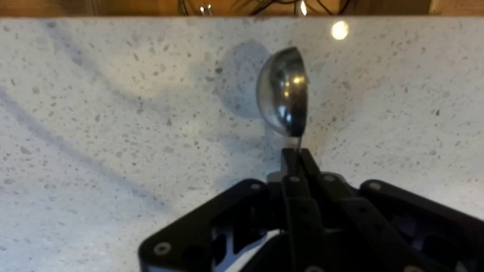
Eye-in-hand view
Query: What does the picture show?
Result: A black gripper is at a shiny metal ladle over a speckled white countertop.
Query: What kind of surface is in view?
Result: A speckled, pale countertop.
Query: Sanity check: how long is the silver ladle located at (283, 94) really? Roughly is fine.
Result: ~42 millimeters.
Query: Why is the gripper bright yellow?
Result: It isn't; it's black.
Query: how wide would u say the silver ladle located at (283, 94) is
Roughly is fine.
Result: ~26 millimeters.
